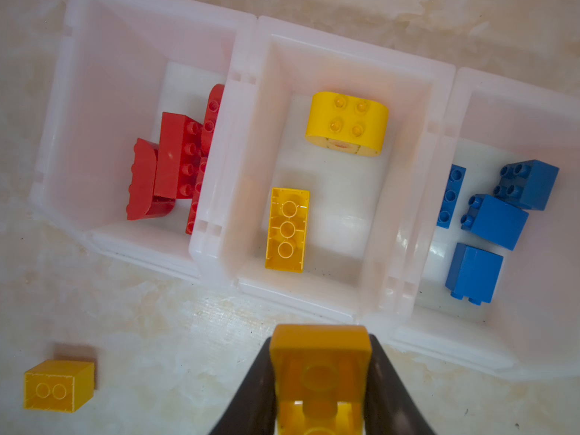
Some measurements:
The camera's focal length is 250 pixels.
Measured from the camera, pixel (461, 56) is 197 millimetres away.
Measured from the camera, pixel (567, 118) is 124 millimetres away.
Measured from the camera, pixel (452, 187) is 187 millimetres away.
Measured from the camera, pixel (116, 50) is 194 millimetres away.
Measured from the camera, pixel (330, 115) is 180 millimetres away.
